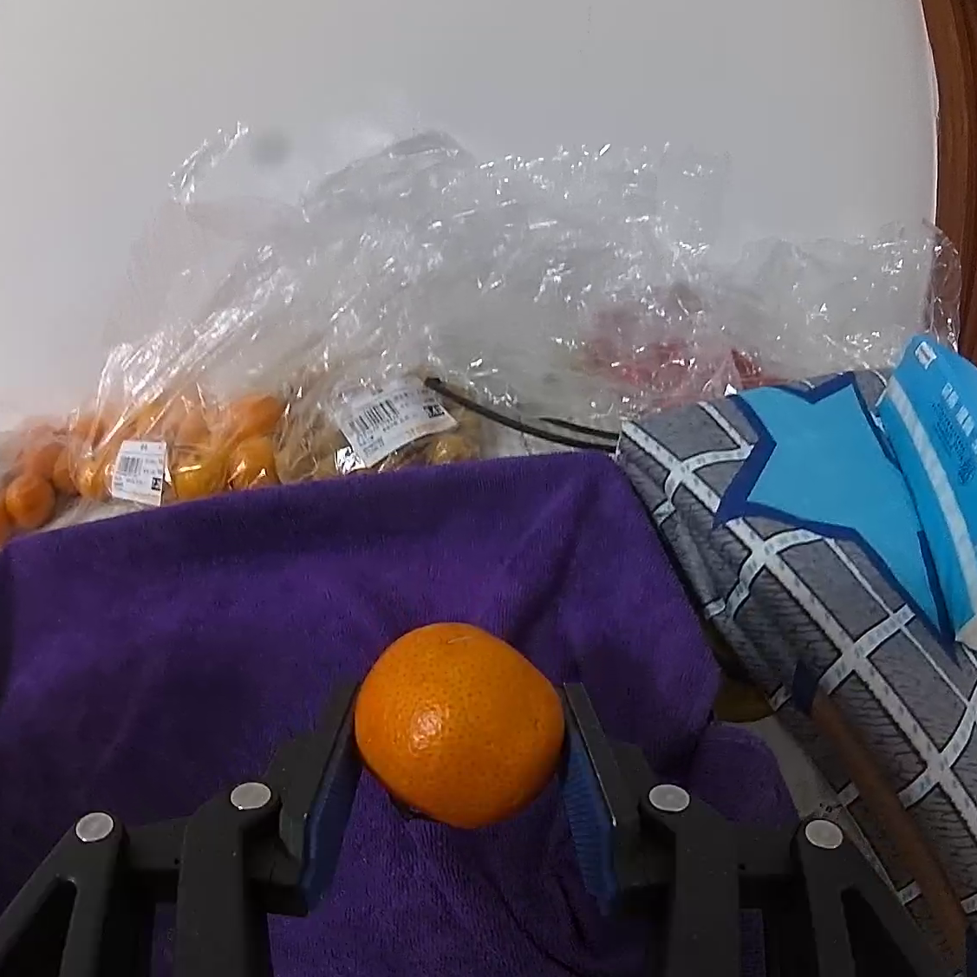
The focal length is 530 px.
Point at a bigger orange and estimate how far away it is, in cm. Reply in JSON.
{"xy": [456, 719], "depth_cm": 9.1}
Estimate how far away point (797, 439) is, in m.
0.188
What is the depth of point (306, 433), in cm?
26.3
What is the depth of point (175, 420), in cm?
28.1
